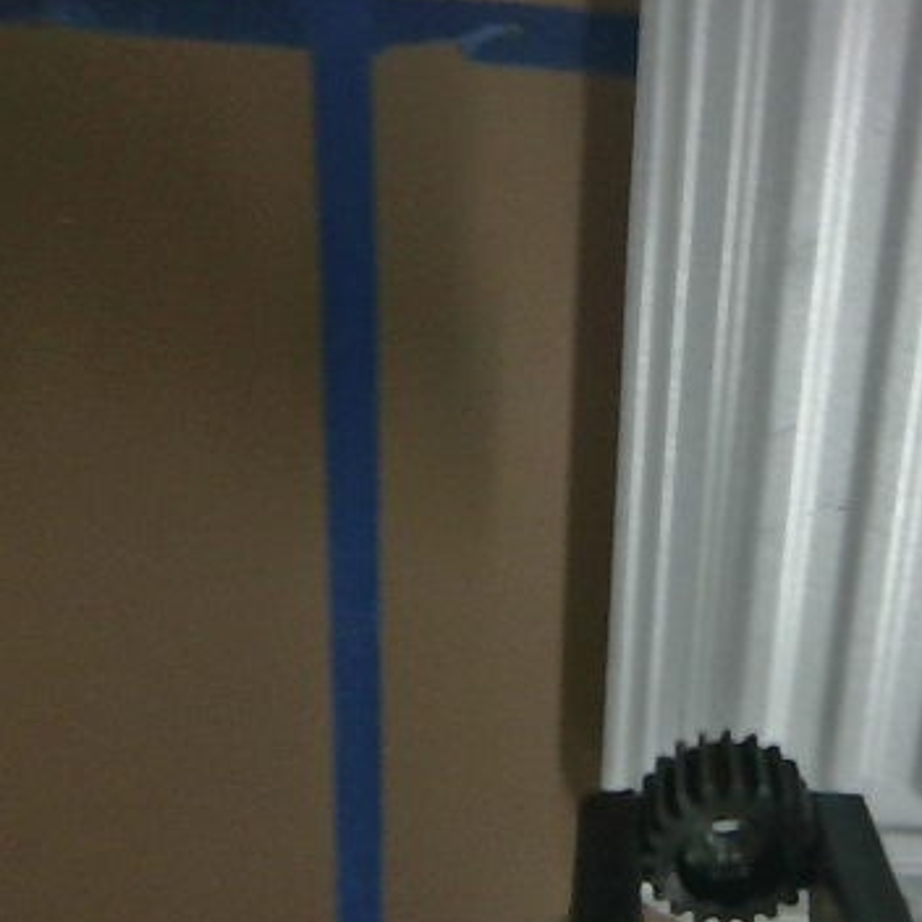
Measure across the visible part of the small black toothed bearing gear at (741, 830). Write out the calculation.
Physical size ≈ 2.0 cm
Opposite edges: (643, 830), (813, 830)
Size in pixels = 813 − 643 = 170 px
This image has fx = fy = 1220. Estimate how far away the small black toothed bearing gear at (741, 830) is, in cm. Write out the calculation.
Distance = focal length × physical size ÷ size in pixels = 1220 × 2.0 ÷ 170 = 14.4 cm
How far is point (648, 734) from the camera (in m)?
0.244
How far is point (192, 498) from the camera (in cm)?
22.9
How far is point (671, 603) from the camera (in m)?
0.234
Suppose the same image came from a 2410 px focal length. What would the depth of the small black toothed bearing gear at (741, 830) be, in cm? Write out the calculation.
Distance = focal length × physical size ÷ size in pixels = 2410 × 2.0 ÷ 170 = 28.4 cm
